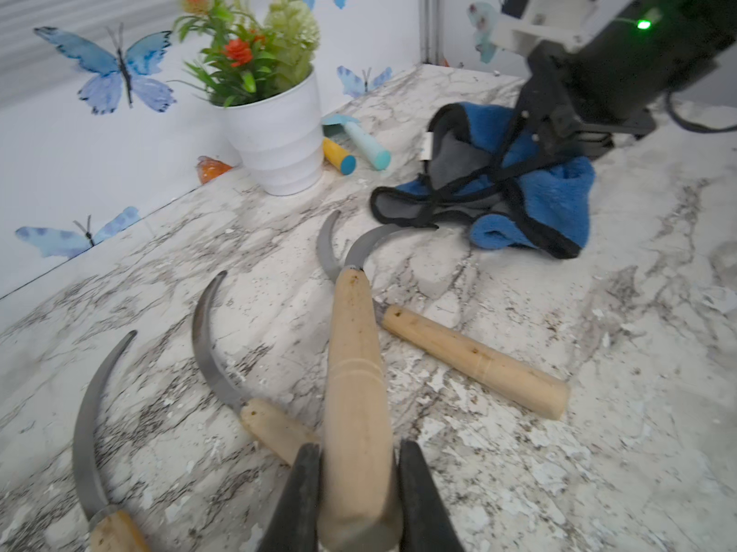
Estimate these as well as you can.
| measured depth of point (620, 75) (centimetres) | 18.9 |
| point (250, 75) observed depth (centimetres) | 29.7 |
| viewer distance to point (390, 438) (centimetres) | 9.0 |
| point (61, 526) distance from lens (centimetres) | 19.2 |
